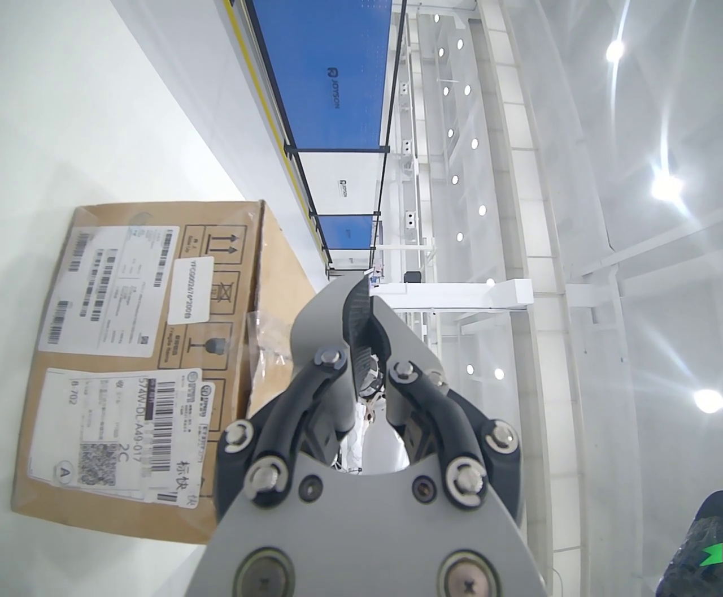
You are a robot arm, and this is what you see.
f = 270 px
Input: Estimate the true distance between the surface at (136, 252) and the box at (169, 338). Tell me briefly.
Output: Estimated: 2.9 inches.
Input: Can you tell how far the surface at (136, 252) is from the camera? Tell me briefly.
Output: About 7.5 inches from the camera.
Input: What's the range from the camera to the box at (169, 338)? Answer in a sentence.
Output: Its depth is about 6.9 inches.
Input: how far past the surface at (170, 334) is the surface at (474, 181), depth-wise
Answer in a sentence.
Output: The gap is 235.5 inches.
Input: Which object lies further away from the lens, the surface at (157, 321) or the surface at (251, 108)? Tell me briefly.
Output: the surface at (251, 108)
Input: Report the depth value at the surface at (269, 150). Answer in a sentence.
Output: The camera is 97.7 inches from the surface at (269, 150).
